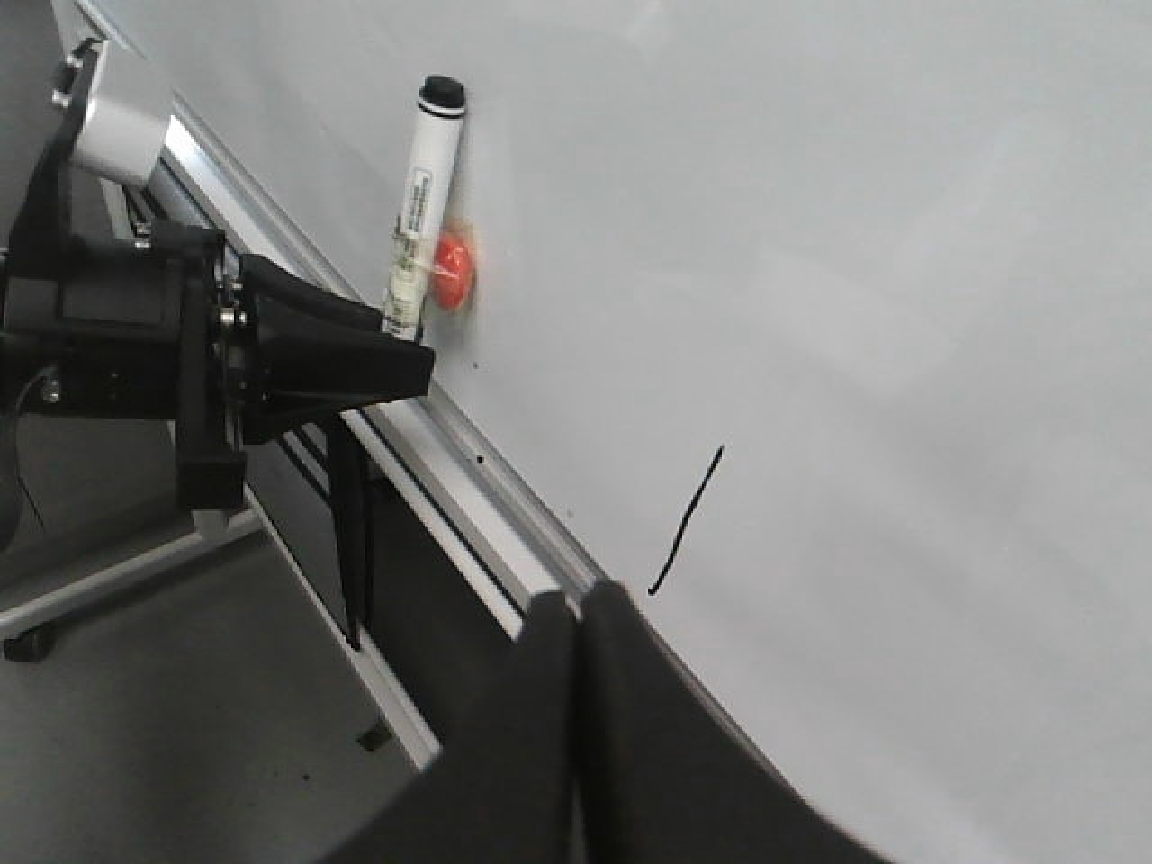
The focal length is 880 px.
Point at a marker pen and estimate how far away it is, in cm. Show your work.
Pixel: (441, 94)
Opposite edges: (401, 338), (446, 77)
Span in the image = sqrt((446 - 401)^2 + (338 - 77)^2) = 265 px
Physical span: about 9.8 cm
Depth = focal length * physical span / span in the image = 880 * 9.8 / 265 = 32.5 cm
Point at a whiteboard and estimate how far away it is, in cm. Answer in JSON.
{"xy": [834, 242], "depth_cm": 20.4}
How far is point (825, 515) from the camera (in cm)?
23.4
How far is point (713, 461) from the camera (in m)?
0.261
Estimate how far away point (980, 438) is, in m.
0.191
